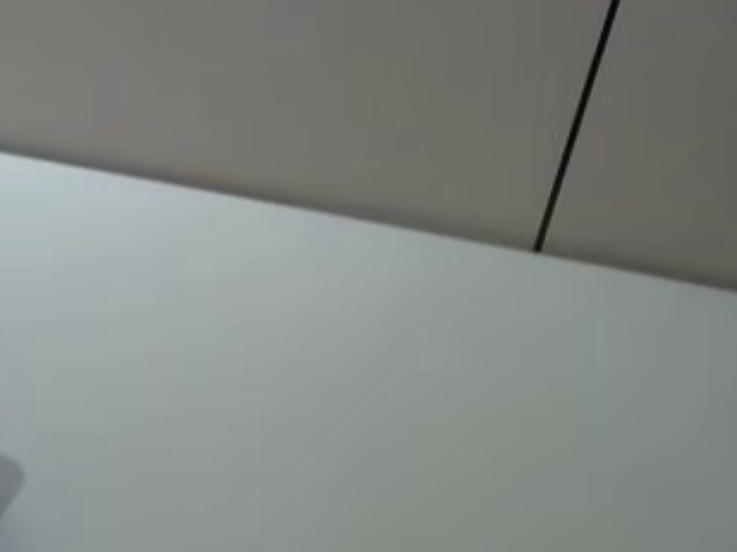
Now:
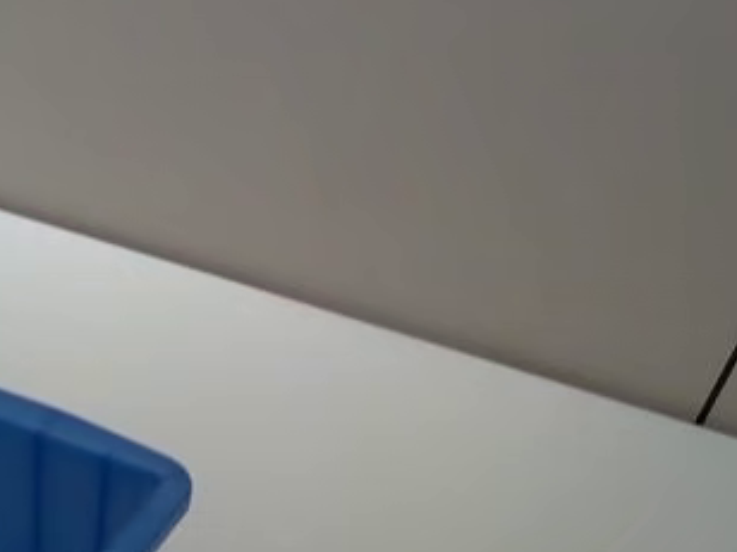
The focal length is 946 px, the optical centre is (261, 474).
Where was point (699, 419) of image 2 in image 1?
[536, 246]
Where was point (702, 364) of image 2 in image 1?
[529, 191]
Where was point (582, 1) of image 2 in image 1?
out of view
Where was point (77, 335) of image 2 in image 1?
out of view
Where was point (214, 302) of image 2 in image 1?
[56, 187]
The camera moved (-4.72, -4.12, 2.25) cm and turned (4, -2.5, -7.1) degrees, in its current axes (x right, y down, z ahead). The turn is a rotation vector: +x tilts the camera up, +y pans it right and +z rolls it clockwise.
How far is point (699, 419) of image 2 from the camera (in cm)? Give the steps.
In image 1: (536, 246)
Lens distortion: small
Corrected for the turn = (536, 246) rotated by (-4, 2.5, 7.1) degrees = (600, 350)
Parallax in x = 600 - 699 = -99 px
Pixels from centre = 600 - 261 = 339 px
Depth = (focal length * move right - pixels from centre * move ahead) / parallax = (946 * (-4.72) - 339 * 2.25) / (-99) = (-4465.12 - 762.75) / (-99) = -5227.87 / (-99) = 52.8 cm
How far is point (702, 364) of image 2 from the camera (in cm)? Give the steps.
In image 1: (529, 191)
Lens distortion: small
Corrected for the turn = (529, 191) rotated by (-4, 2.5, 7.1) degrees = (598, 295)
Parallax in x = 598 - 702 = -104 px
Pixels from centre = 598 - 261 = 337 px
Depth = (focal length * move right - pixels from centre * move ahead) / parallax = (946 * (-4.72) - 337 * 2.25) / (-104) = (-4465.12 - 758.25) / (-104) = -5223.37 / (-104) = 50.2 cm
